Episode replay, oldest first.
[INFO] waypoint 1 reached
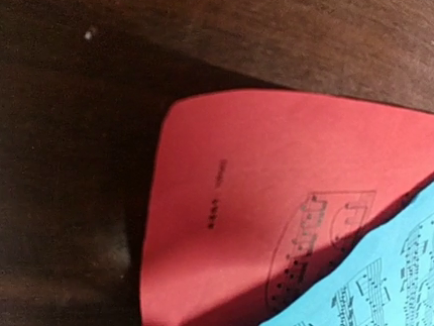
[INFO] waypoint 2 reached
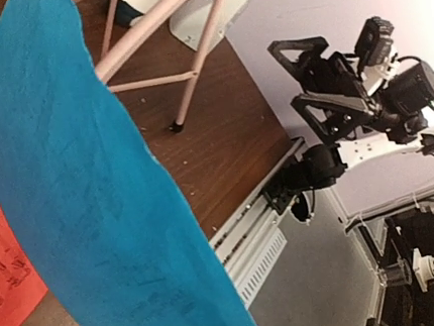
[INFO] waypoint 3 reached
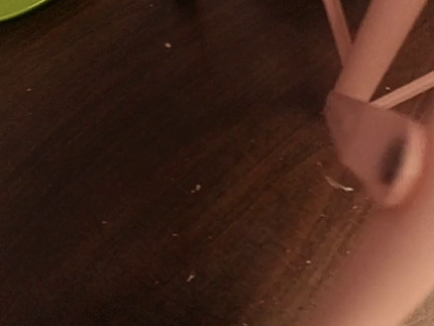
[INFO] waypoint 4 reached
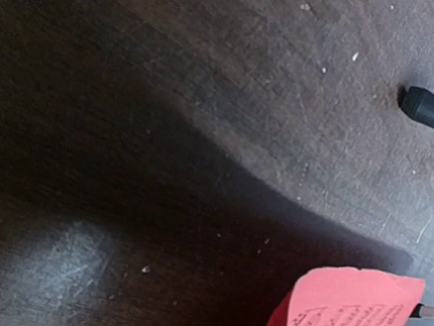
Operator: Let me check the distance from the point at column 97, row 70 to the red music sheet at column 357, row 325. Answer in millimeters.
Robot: 241
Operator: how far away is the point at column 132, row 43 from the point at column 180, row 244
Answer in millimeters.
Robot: 72
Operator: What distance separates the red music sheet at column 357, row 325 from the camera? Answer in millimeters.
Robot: 220
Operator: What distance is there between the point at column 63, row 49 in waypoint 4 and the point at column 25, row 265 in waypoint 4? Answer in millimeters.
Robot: 65
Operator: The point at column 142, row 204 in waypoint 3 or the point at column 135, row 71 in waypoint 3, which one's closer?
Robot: point at column 142, row 204 in waypoint 3
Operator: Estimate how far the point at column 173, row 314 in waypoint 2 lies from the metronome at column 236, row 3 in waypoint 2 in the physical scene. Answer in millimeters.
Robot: 652
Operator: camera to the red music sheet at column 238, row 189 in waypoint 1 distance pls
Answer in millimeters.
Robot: 85
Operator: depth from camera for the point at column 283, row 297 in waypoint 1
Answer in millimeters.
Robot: 110
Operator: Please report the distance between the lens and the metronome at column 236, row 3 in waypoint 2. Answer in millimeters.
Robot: 635
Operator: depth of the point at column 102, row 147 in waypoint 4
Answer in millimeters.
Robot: 96
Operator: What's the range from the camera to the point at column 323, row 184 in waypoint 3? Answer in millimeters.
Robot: 184
